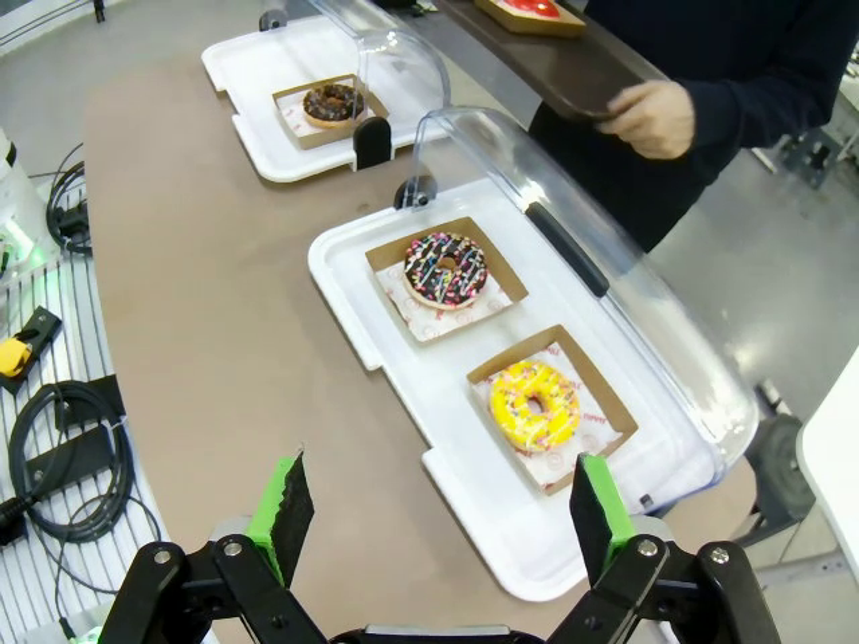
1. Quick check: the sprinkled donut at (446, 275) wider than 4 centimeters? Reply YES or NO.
YES
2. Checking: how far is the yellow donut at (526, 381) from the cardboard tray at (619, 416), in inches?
4.4 inches
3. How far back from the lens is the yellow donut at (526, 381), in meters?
0.467 meters
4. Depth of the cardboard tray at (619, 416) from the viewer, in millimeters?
479 millimeters
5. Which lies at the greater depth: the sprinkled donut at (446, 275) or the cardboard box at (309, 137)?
the cardboard box
